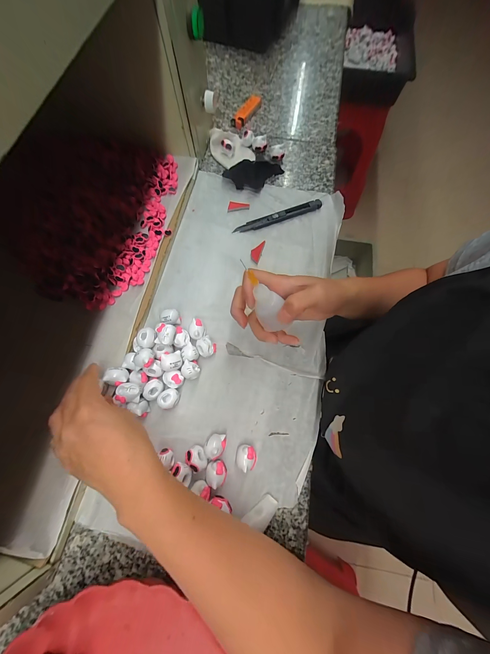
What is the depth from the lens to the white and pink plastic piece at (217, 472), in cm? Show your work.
Edges: (216, 460), (216, 490)
Real span across the line of sight ≈ 3.2 cm
Span in the image = 490 − 460 = 30 px
Focal length ≈ 240 px
Distance from the camera = focal length × real span / span in the image = 240 × 3.2 / 30 = 25.6 cm
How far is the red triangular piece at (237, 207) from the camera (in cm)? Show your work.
Edges: (228, 206), (249, 208)
Real span across the line of sight ≈ 3.4 cm
Span in the image = √((249 − 228)² + (208 − 206)²) = 21 px
Distance from the camera = focal length × real span / span in the image = 240 × 3.4 / 21 = 38.9 cm
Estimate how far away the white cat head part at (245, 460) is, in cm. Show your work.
Edges: (245, 444), (245, 473)
Real span across the line of sight ≈ 3.2 cm
Span in the image = 473 − 444 = 29 px
Distance from the camera = focal length × real span / span in the image = 240 × 3.2 / 29 = 26.5 cm
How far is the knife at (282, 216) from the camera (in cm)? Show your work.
Edges: (232, 232), (322, 203)
Real span across the line of sight ≈ 14.6 cm
Span in the image = √((322 − 232)² + (232 − 203)²) = 95 px
Distance from the camera = focal length × real span / span in the image = 240 × 14.6 / 95 = 36.9 cm
